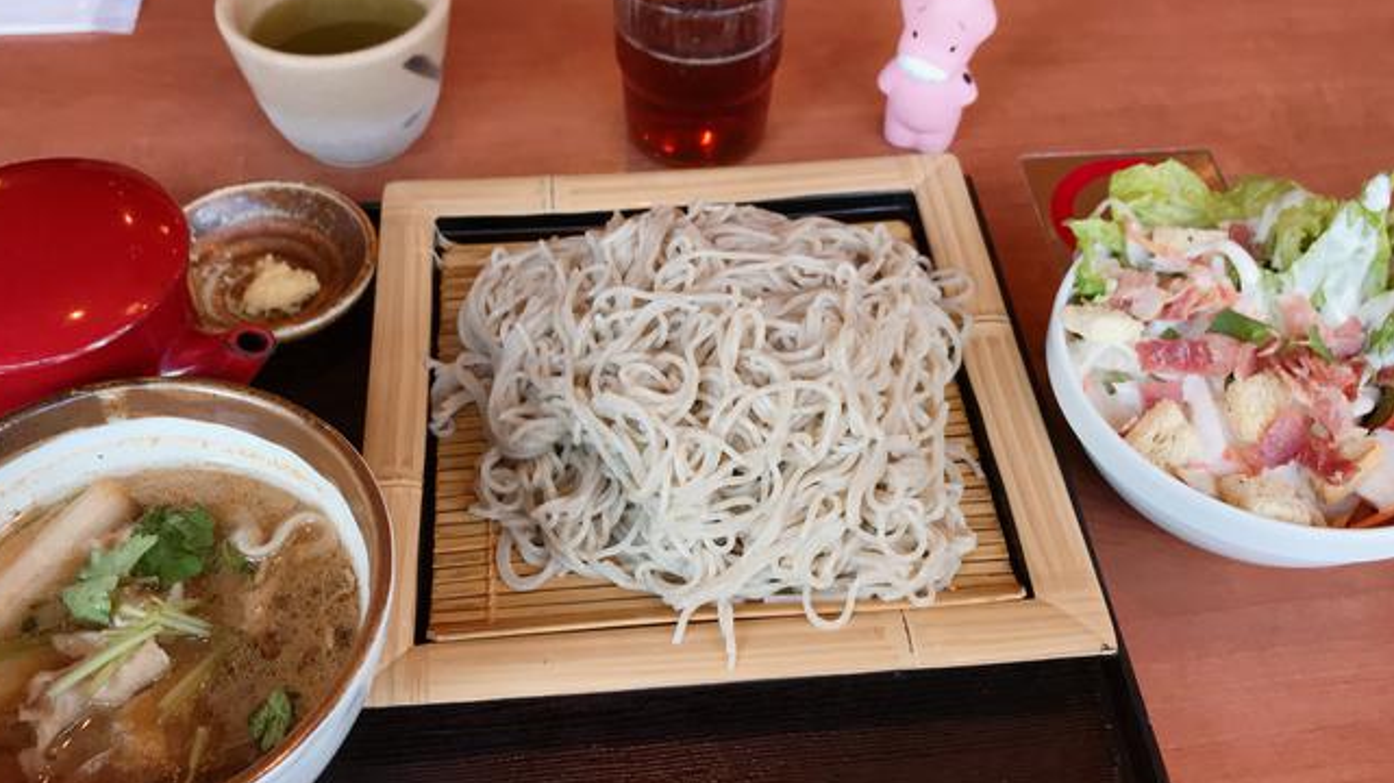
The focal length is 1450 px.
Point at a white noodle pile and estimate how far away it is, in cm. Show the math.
Pixel: (718, 412)
Edge pixels: (436, 373), (962, 451)
Span in the image = √((962 − 436)² + (451 − 373)²) = 532 px
Actual span ≈ 17.1 cm
Depth = focal length × actual span / span in the image = 1450 × 17.1 / 532 = 46.6 cm
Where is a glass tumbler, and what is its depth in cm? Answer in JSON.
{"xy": [699, 33], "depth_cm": 54.2}
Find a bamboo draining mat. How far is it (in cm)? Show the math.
Pixel: (612, 614)
Edge pixels: (370, 438), (1075, 516)
Span in the image = √((1075 − 370)² + (516 − 438)²) = 709 px
Actual span ≈ 22.0 cm
Depth = focal length × actual span / span in the image = 1450 × 22.0 / 709 = 45.0 cm
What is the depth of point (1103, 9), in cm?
67.6
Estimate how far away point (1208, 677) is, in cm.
44.4
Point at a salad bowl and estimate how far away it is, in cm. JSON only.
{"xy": [1286, 366], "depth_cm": 45.8}
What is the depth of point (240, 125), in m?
0.612
